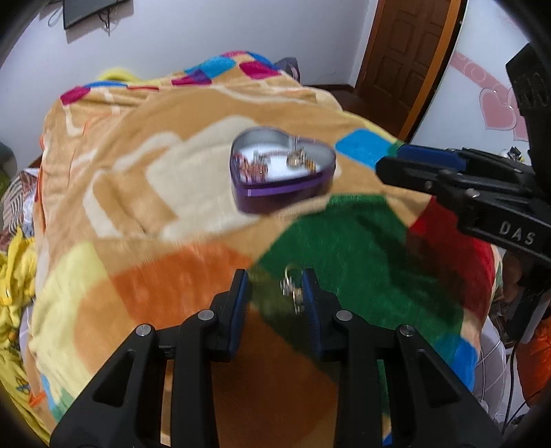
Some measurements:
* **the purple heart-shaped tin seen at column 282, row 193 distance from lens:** 16.4 cm
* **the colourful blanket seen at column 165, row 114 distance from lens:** 22.8 cm
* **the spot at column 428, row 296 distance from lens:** 13.2 cm
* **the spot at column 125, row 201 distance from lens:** 16.9 cm
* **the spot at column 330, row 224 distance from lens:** 17.1 cm
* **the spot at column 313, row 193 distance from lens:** 17.9 cm
